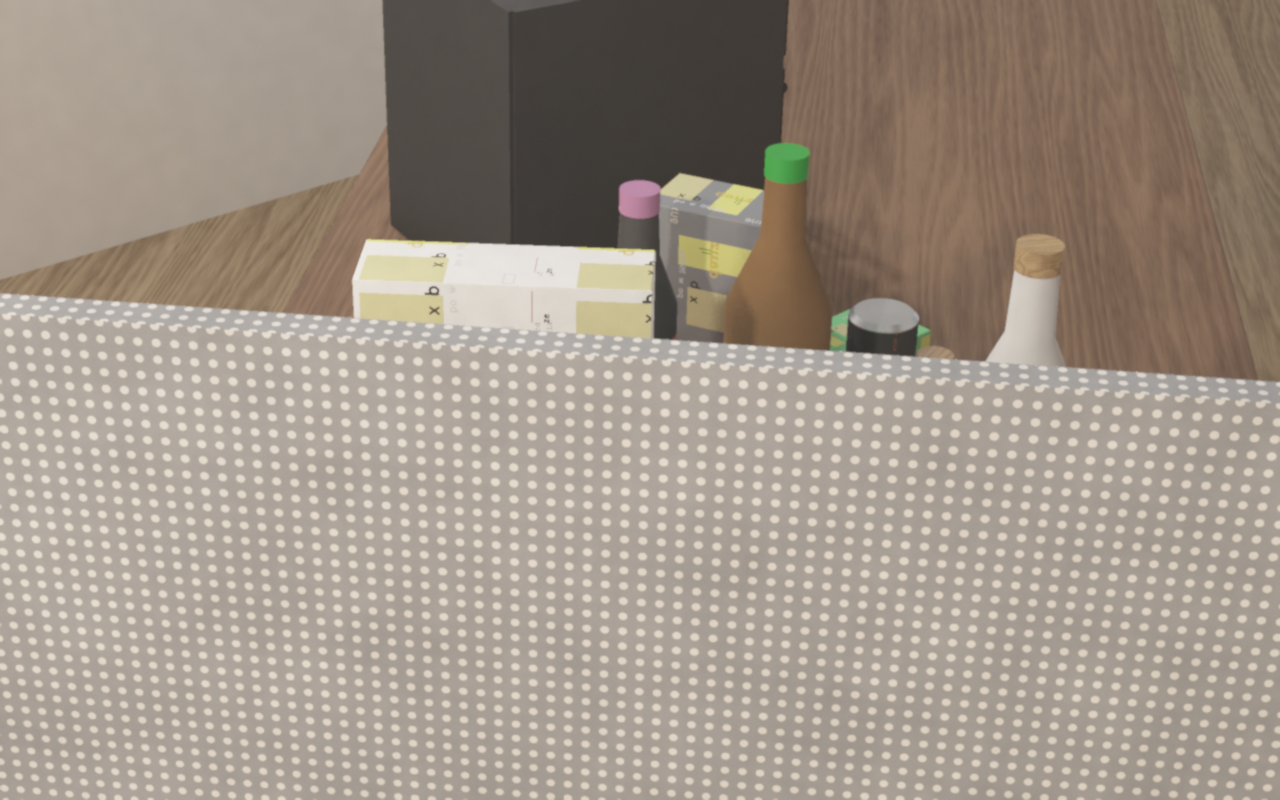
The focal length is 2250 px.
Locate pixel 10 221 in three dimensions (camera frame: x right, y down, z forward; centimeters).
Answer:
(-105.8, -30.0, 378.5)

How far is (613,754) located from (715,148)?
967 millimetres

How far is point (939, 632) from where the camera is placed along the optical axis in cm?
105.1

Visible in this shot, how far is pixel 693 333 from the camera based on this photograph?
1801mm

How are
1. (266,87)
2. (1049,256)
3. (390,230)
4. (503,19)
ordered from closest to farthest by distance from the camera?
(1049,256), (503,19), (390,230), (266,87)

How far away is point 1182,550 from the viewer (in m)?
1.015

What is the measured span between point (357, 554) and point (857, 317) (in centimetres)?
69.9

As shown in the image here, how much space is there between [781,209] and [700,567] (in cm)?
53.4

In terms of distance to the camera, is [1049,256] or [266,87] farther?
[266,87]

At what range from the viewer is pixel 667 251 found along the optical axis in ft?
5.833

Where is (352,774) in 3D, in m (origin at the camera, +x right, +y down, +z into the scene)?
(-0.144, 0.188, 1.131)

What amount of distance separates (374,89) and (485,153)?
91.44 inches

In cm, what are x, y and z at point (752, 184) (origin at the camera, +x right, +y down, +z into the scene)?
(10.1, -19.4, 202.6)

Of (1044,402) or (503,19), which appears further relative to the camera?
(503,19)

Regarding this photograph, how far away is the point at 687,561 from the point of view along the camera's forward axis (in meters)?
1.047

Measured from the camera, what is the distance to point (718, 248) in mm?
1756

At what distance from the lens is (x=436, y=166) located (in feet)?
6.590

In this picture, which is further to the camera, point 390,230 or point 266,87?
point 266,87

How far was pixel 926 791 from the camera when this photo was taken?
109.6 centimetres

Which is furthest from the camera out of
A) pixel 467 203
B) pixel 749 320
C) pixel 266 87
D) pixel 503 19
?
pixel 266 87

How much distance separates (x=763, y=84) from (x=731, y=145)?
0.060m

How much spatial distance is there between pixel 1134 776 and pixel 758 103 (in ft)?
3.350

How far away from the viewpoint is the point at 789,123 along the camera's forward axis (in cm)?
237.2
